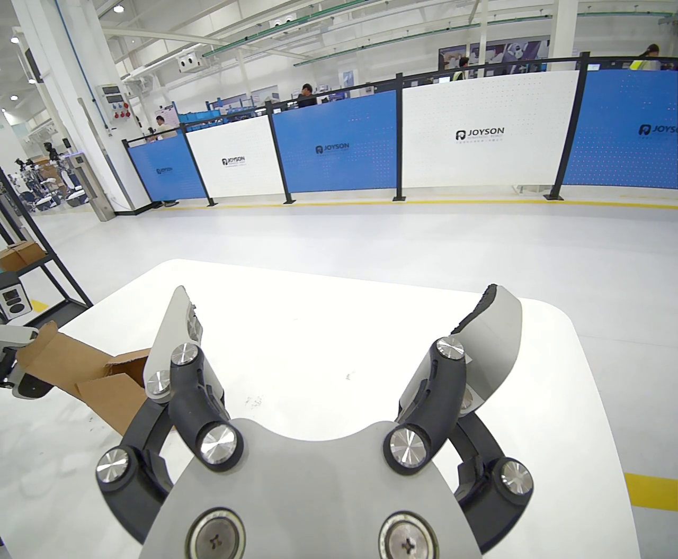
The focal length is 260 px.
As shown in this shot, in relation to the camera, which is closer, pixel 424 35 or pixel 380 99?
pixel 380 99

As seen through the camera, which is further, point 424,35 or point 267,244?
point 424,35

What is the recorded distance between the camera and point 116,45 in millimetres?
4475

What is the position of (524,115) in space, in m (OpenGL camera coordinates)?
(1.741, 1.346, -1.901)

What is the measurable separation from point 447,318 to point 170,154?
13.927 feet

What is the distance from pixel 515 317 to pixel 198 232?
3.227 m

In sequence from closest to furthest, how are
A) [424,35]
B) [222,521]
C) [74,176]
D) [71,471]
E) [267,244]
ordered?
[222,521], [71,471], [267,244], [424,35], [74,176]

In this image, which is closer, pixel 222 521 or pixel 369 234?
pixel 222 521

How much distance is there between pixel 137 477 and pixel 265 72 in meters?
5.904

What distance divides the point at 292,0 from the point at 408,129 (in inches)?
120.12

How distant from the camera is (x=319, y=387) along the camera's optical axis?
0.362m

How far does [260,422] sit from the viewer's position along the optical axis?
33.6 cm

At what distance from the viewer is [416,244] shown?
188.0cm

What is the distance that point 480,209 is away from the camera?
7.087 ft

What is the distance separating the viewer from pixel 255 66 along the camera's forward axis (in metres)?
4.495

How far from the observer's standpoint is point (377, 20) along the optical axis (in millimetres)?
3576

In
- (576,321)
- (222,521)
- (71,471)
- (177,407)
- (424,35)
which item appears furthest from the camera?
(424,35)

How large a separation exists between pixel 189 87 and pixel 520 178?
5.945 m

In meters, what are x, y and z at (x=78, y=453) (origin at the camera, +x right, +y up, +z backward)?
(-0.326, -0.243, -0.338)

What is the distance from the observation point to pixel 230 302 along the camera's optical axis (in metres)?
0.572

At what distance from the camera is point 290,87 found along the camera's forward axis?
448.8cm

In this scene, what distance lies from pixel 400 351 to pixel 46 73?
5516 millimetres

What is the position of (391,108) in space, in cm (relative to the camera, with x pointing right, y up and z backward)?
(70.8, 159.2, -229.2)
